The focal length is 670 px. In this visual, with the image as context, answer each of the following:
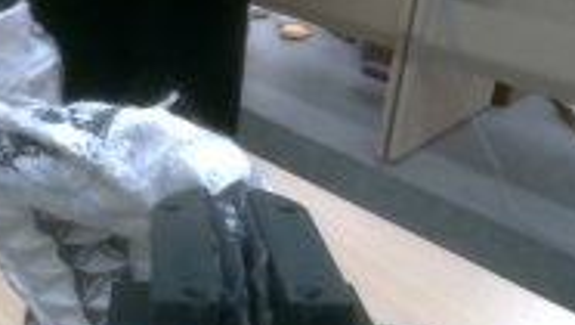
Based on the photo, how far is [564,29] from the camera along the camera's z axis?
160.3 cm

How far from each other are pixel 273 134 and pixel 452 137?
0.53 m

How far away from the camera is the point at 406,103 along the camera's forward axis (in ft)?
6.22

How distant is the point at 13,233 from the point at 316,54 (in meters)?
2.56

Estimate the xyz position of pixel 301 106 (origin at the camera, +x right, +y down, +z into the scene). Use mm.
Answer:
(35, -179, 2240)

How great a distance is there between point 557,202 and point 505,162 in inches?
8.03

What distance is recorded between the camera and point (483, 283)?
58.3 centimetres

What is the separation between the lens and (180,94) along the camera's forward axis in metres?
1.68

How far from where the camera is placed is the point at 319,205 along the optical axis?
0.66m

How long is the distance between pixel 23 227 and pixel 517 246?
170.4 centimetres

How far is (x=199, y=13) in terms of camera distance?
1.56 meters

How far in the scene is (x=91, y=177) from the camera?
9.4cm

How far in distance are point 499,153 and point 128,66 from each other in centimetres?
110.1

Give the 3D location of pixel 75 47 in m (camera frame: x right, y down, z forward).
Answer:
(-0.468, -0.255, 1.445)

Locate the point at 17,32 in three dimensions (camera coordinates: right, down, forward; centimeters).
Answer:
(-5.2, -2.5, 12.5)

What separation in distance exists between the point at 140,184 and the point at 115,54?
1526mm

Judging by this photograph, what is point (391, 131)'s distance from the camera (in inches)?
75.60

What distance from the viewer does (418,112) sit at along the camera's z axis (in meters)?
1.97
